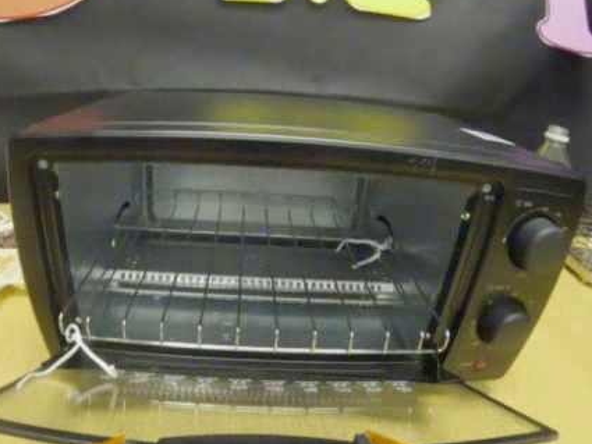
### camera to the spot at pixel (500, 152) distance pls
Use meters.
0.249 meters.

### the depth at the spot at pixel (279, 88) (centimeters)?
64.8 centimeters.

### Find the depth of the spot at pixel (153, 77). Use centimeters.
61.5 centimeters.

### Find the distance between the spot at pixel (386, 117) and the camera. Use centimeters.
33.5 centimeters.

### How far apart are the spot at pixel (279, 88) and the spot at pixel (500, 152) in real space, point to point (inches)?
18.2 inches.

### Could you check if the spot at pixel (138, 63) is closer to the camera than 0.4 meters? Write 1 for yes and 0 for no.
0

